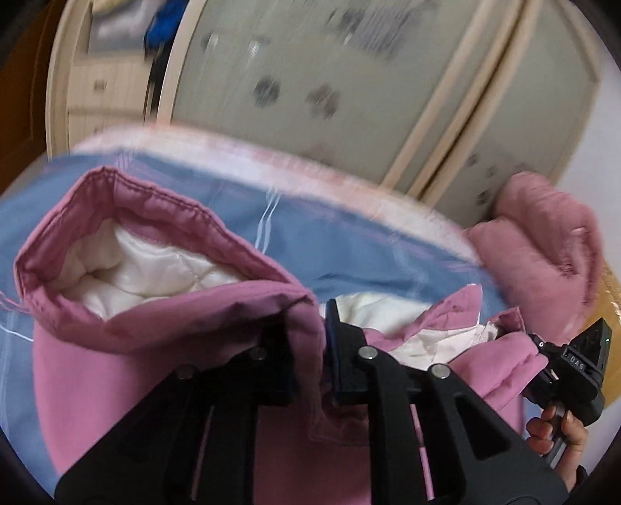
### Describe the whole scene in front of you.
Your black gripper is over a pink garment with a white satiny lining, lying on a blue bed cover. Another puffy pink item sits at the right, near a hand holding a black gripper device. Behind the bed is a wardrobe with frosted doors and light wooden frames.

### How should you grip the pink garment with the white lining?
Gently pinch a fold of the fabric.

### From the camera's viewpoint, is the spot at pixel (189, 301) closer in than the blue bed cover located at (349, 241)?
yes

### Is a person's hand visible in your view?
Yes, at the right side.

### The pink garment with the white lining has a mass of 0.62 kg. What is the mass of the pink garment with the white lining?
The pink garment with the white lining has a mass of 0.62 kg.

### I want to know how far the spot at pixel (295, 266) is from the blue bed cover located at (349, 241). (Unit: mm) Leave out the unit.
149

